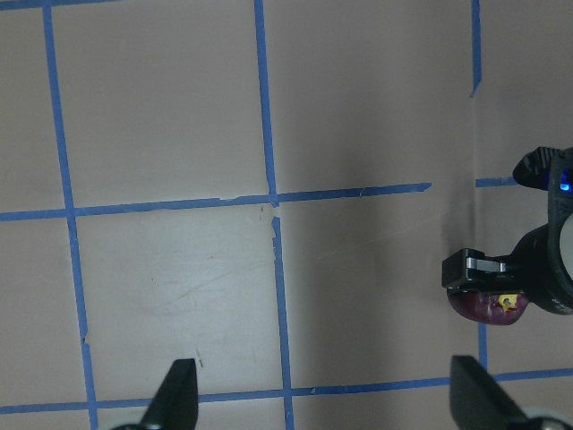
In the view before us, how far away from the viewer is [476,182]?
0.484 metres

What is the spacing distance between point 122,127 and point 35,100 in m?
0.103

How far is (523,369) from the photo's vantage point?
507 millimetres

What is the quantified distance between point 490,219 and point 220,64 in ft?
1.188

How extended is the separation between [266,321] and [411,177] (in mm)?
243

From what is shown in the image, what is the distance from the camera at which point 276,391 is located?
51.0 cm

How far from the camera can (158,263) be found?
1.619 ft

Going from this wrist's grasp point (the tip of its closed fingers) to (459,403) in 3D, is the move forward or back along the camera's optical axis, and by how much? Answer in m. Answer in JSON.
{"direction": "back", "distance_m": 0.023}

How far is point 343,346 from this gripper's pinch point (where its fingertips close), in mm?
362

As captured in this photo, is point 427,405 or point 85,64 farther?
point 427,405

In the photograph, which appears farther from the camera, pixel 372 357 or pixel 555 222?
pixel 372 357

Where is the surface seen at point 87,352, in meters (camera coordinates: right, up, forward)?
(-0.248, -0.169, 0.504)

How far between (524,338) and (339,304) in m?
0.229

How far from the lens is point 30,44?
0.467 m

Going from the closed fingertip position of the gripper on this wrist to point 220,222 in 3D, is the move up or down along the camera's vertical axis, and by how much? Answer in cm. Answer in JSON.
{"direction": "up", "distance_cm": 4.9}

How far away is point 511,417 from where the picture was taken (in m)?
0.109

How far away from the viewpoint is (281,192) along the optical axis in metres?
0.486

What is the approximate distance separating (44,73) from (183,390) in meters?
0.474

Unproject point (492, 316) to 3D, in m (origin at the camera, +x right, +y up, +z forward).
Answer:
(0.206, -0.104, 0.420)

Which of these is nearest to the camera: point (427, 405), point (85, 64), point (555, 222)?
point (555, 222)

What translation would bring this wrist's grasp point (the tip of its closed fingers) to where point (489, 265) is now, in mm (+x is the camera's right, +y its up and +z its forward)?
(161, 14, 200)

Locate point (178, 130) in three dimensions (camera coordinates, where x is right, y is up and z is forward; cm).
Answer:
(-12.9, 9.7, 47.8)

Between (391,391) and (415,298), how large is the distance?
121 millimetres

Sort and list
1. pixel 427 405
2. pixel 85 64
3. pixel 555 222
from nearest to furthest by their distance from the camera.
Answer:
pixel 555 222 < pixel 85 64 < pixel 427 405

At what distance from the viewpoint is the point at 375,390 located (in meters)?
0.510

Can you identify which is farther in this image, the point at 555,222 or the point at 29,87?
the point at 29,87

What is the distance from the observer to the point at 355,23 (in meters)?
0.467
